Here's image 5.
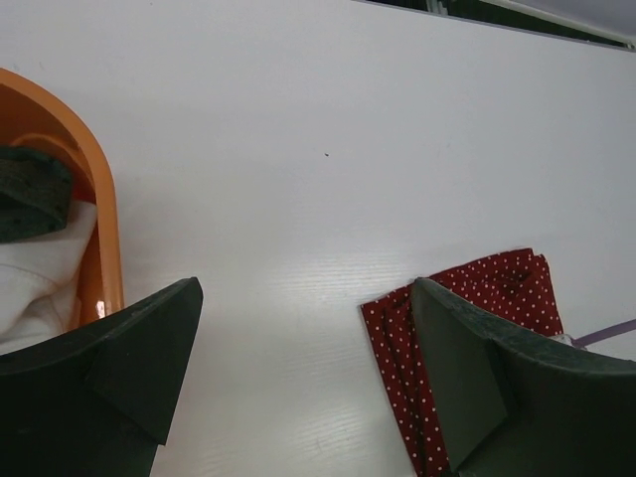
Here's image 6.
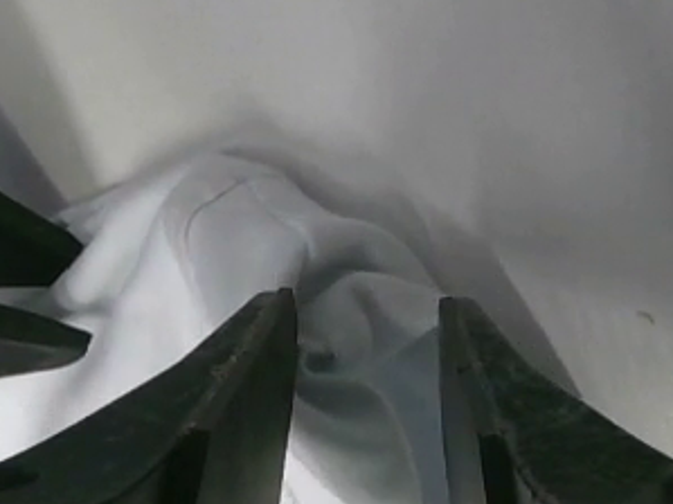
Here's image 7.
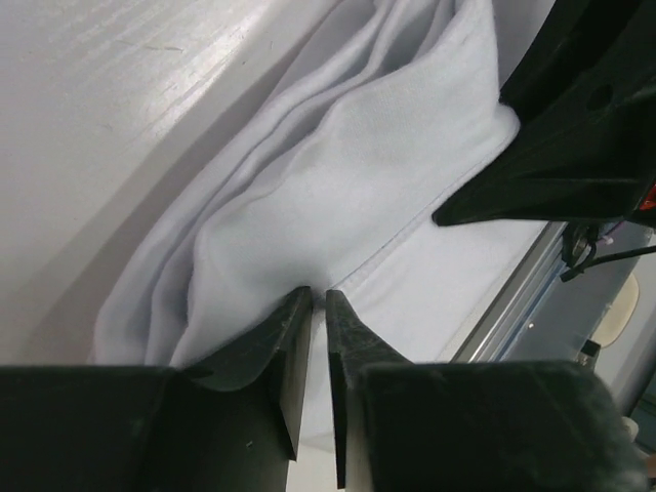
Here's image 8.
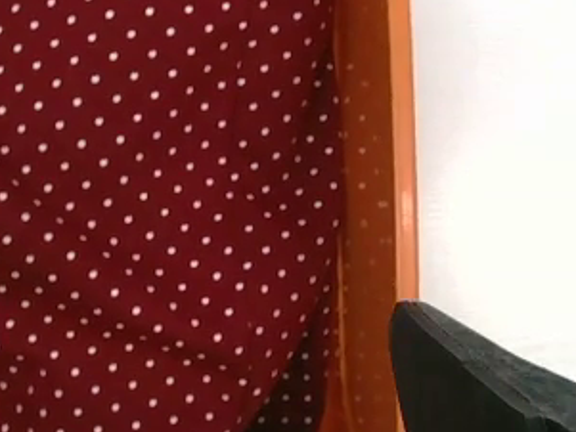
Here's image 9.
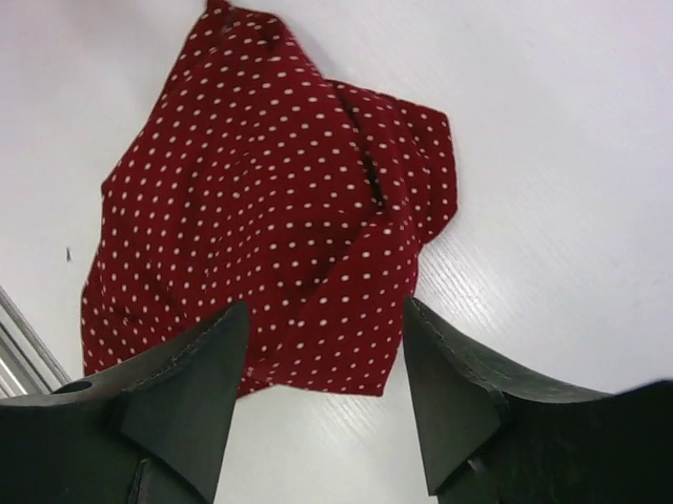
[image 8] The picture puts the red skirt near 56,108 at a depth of 30.8 centimeters.
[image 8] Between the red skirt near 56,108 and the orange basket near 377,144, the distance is 13.5 centimeters.
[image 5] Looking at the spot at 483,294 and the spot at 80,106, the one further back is the spot at 483,294.
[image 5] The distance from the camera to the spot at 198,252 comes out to 36.5 centimeters.
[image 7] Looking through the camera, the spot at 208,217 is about 11.3 centimeters away.
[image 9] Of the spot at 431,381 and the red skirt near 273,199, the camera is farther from the red skirt near 273,199.
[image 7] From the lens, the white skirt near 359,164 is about 13.6 centimeters away.
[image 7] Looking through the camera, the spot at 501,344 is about 40.0 centimeters away.
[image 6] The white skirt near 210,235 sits 18.3 centimeters from the camera.
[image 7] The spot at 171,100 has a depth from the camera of 9.9 centimeters.
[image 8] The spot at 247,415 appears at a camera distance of 32.3 centimeters.
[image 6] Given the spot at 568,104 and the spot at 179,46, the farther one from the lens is the spot at 179,46.
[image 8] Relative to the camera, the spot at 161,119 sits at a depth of 31.6 centimeters.
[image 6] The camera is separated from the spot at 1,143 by 23.6 centimeters.
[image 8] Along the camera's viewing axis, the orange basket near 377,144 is 29.0 centimeters out.
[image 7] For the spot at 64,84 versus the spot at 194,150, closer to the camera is the spot at 64,84.
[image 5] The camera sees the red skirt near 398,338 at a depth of 40.4 centimeters.
